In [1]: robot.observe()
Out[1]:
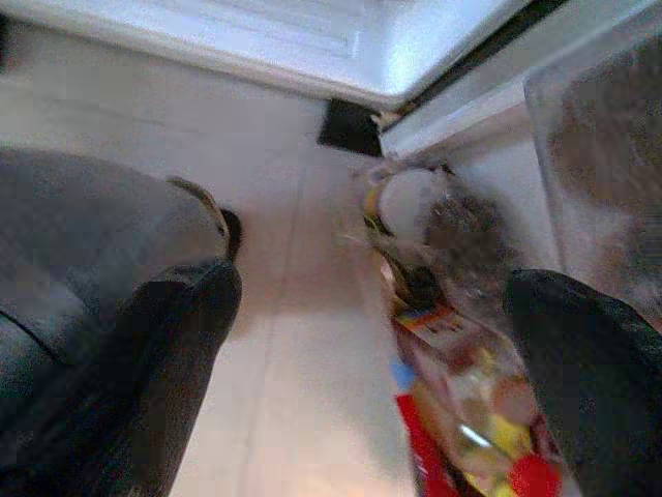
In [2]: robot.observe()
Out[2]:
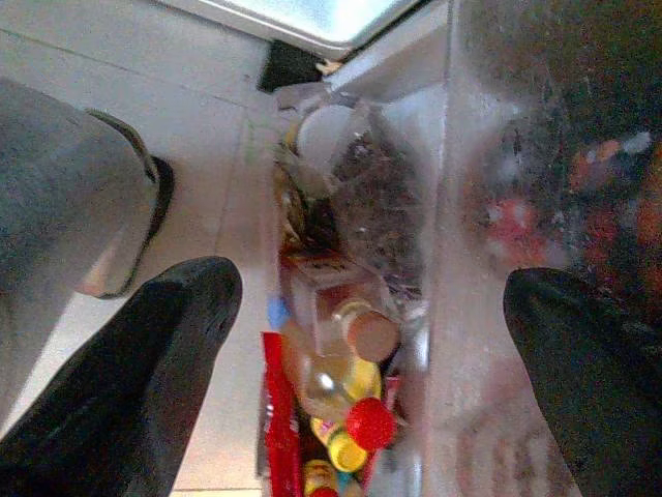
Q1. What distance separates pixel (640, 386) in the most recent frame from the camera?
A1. 6.0 centimeters

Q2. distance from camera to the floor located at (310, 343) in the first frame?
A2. 63.3 centimeters

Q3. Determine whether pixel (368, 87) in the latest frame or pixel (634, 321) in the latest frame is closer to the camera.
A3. pixel (634, 321) in the latest frame

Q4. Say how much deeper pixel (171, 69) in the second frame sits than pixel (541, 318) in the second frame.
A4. 46.6 centimeters

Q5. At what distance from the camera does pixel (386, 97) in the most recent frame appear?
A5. 43.4 centimeters

